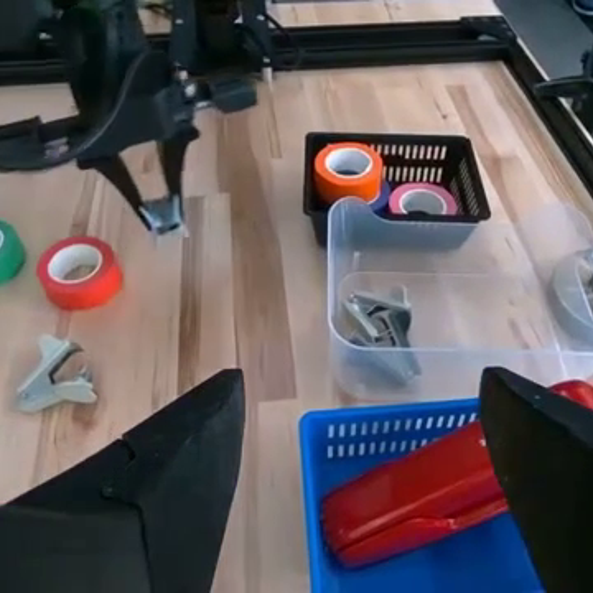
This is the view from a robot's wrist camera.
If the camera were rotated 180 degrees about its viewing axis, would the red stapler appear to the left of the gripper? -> yes
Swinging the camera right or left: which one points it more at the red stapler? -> right
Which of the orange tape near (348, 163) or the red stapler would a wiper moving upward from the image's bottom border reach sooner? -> the red stapler
